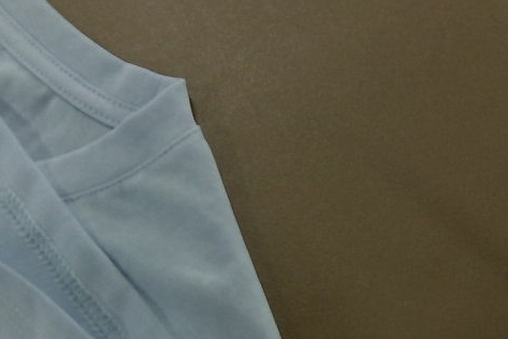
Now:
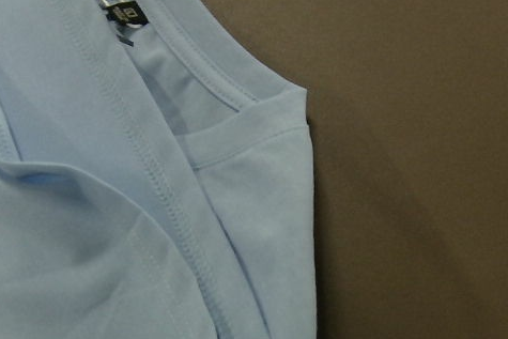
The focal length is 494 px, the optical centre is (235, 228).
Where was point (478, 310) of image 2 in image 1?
out of view
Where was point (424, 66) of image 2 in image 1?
[435, 216]
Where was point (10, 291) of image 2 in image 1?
out of view
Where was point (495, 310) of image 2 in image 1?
out of view
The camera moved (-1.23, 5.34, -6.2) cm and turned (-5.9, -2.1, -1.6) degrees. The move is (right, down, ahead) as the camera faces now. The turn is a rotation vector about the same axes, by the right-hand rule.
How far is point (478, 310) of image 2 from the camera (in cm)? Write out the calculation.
Same point in image 1: out of view, so can't triangulate
Estimated depth ≈ 20.3 cm
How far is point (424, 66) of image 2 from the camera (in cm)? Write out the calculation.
Same point in image 1: (435, 216)
Lens distortion: small
Without the rotation = (435, 216) rotated by (5.9, 2.1, 1.6) degrees = (459, 170)
Shift in y = 170 - 66 = 104 px
Pixels from centre = 170 - 228 = -58 px
Depth = (focal length * move down - pixels from centre * move ahead) / shift = (494 * 5.34 - (-58) * (-6.2)) / 104 = (2637.96 - 359.6) / 104 = 2278.36 / 104 = 21.9 cm
